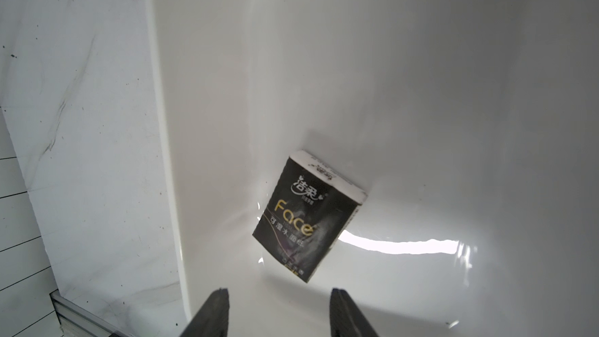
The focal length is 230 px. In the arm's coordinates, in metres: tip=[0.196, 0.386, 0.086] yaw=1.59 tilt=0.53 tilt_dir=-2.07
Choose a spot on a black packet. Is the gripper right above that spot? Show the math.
Black packet: at (314, 204)
Where the gripper would land: (315, 251)
Offset right in the picture ≈ -0.002 m
Offset up in the picture ≈ 0.027 m
Picture right, in the arm's axes = (cos(yaw), sin(yaw)) = (cos(1.59), sin(1.59)) = (-0.019, 1.000)
Picture up, in the arm's axes = (-sin(yaw), cos(yaw)) = (-1.000, -0.019)
Move = offset right · picture right + offset up · picture up = -0.002 · (-0.019, 1.000) + 0.027 · (-1.000, -0.019) = (-0.027, -0.003) m
Goal = tip + move = (0.196, 0.386) + (-0.027, -0.003) = (0.169, 0.383) m
Length of the move = √((-0.027)² + (-0.003)²) = 0.027 m
Lined up (within 0.02 m)? 0.027 ≥ 0.02, so no
